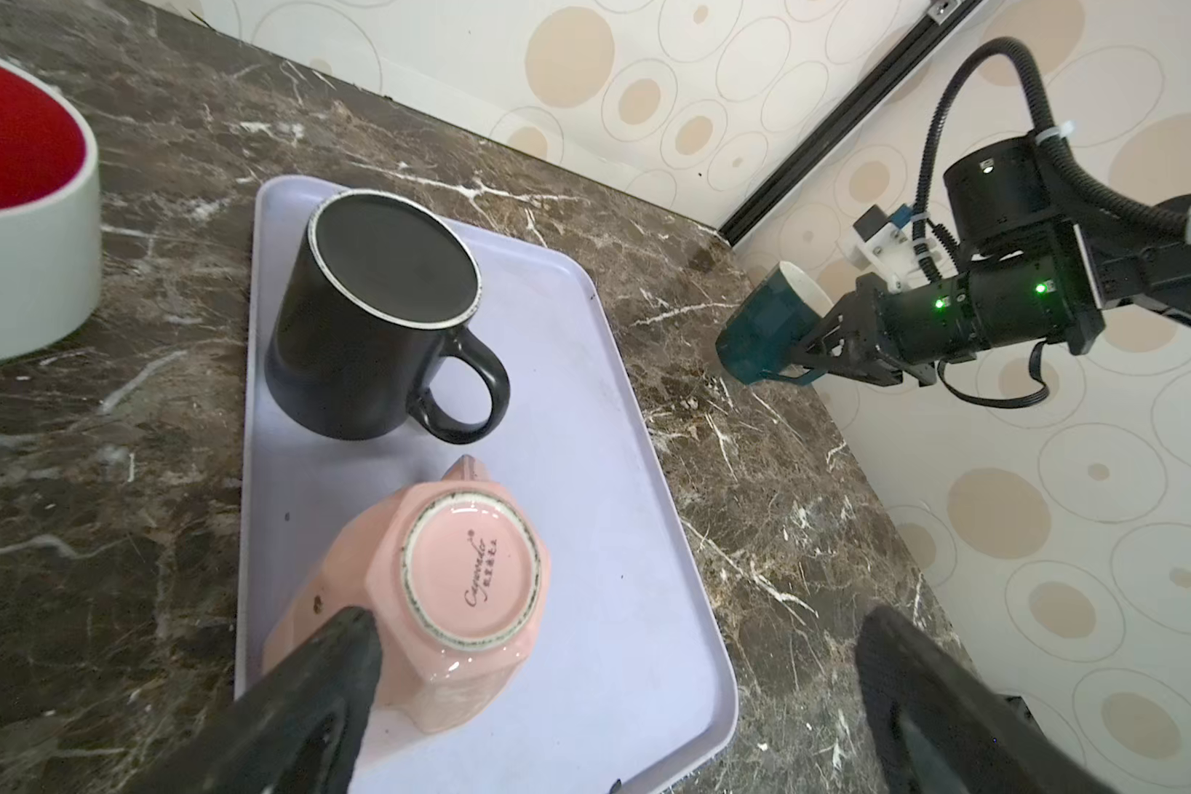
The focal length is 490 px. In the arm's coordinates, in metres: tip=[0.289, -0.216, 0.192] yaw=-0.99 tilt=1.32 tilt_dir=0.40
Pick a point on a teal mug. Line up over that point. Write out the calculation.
Teal mug: at (762, 333)
Going straight down, the gripper lands at: (428, 733)
Gap right in the picture ~ 0.256 m
Gap up in the picture ~ 0.339 m
Picture right, in the arm's axes = (cos(yaw), sin(yaw)) = (cos(-0.99), sin(-0.99)) = (0.549, -0.836)
Picture up, in the arm's axes = (-sin(yaw), cos(yaw)) = (0.836, 0.549)
Move = gap right * picture right + gap up * picture up = 0.256 * (0.549, -0.836) + 0.339 * (0.836, 0.549) = (0.424, -0.028) m
Target = tip + move = (0.289, -0.216) + (0.424, -0.028) = (0.713, -0.244) m
Length of the move = sqrt(0.424**2 + (-0.028)**2) = 0.425 m
Lined up already (within 0.02 m)? 0.425 >= 0.02, so no
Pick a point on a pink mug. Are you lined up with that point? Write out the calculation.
Pink mug: at (445, 601)
Going straight down, the gripper lands at: (428, 733)
Gap right in the picture ~ -0.011 m, after correcting for the viewing angle (in raw pixels, the point is right of the landing spot)
Gap up in the picture ~ 0.027 m
Picture right, in the arm's axes = (cos(yaw), sin(yaw)) = (cos(-0.99), sin(-0.99)) = (0.549, -0.836)
Picture up, in the arm's axes = (-sin(yaw), cos(yaw)) = (0.836, 0.549)
Move = gap right * picture right + gap up * picture up = -0.011 * (0.549, -0.836) + 0.027 * (0.836, 0.549) = (0.017, 0.024) m
Target = tip + move = (0.289, -0.216) + (0.017, 0.024) = (0.306, -0.192) m
Length of the move = sqrt(0.017**2 + 0.024**2) = 0.029 m
Lined up (within 0.02 m)? 0.029 >= 0.02, so no
